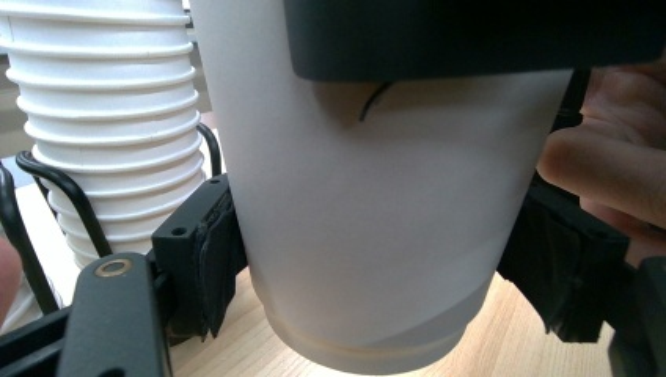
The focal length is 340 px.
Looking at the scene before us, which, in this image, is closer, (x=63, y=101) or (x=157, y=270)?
(x=157, y=270)

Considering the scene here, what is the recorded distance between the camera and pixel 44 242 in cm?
31.8

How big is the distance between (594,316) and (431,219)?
4.4 cm

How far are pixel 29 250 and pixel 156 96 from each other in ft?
0.302

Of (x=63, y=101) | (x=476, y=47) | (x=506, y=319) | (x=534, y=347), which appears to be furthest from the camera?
(x=506, y=319)

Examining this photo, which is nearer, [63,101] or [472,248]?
[472,248]

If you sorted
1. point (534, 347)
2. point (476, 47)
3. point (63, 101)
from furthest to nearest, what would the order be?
point (534, 347), point (63, 101), point (476, 47)

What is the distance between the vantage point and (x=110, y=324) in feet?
0.169

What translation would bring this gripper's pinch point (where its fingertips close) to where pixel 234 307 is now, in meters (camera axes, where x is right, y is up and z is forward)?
(-0.084, -0.082, 0.144)

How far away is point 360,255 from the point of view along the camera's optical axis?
0.206 feet

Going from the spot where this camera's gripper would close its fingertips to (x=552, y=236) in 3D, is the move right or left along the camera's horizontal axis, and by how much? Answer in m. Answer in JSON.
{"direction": "right", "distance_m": 0.039}

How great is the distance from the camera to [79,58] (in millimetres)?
150

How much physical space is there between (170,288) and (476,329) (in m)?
0.239

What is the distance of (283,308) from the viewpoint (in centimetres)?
7.9

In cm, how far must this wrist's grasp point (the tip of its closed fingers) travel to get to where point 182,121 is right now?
13.0

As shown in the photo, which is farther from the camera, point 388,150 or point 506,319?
point 506,319

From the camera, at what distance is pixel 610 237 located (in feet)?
0.216

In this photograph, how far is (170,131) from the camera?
18.3 centimetres

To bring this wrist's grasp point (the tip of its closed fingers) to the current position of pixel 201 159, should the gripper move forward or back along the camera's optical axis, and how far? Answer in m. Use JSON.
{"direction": "forward", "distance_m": 0.105}

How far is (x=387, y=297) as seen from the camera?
6.8 centimetres

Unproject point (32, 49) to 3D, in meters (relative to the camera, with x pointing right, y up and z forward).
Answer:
(-0.129, 0.060, 0.145)

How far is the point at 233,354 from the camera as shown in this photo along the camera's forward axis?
0.731 feet

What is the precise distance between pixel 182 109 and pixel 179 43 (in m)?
0.034

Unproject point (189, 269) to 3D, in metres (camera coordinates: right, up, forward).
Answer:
(-0.029, -0.016, 0.068)

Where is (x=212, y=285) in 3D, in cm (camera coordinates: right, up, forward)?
(-2.6, -2.1, 7.4)

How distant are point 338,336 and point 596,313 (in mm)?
54

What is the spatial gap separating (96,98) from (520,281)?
18.5 centimetres
